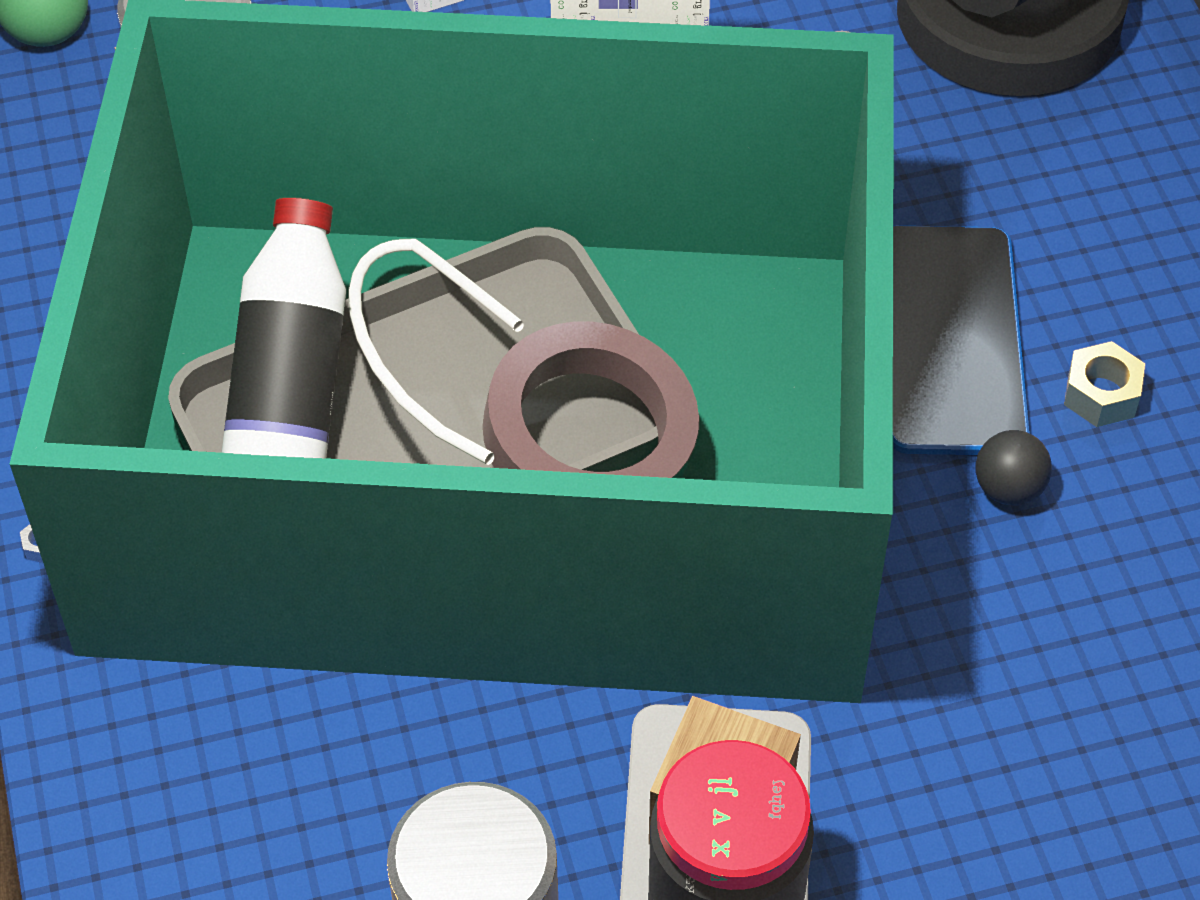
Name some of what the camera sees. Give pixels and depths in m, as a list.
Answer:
- phone (955, 340): 1.371 m
- bottle (287, 339): 1.266 m

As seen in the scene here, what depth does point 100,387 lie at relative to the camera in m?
1.23

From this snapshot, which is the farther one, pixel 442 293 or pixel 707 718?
pixel 442 293

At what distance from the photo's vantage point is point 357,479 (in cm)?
112.0

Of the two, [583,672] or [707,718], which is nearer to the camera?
[707,718]

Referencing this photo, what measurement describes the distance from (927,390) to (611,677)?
251mm

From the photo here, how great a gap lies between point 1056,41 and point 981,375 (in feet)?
0.78

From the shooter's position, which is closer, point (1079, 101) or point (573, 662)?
point (573, 662)

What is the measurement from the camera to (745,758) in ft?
3.16

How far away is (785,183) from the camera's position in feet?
4.47

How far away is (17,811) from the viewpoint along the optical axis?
1.21m

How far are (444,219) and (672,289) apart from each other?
0.14 metres

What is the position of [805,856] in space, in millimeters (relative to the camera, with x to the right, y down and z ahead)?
(79, 157, 959)

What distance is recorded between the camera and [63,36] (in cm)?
149.4

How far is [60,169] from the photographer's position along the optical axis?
57.36 inches

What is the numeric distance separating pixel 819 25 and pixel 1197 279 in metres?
0.29

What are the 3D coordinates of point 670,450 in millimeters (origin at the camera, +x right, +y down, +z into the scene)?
(36, 0, 1267)

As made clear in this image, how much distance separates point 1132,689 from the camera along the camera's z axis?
49.25 inches
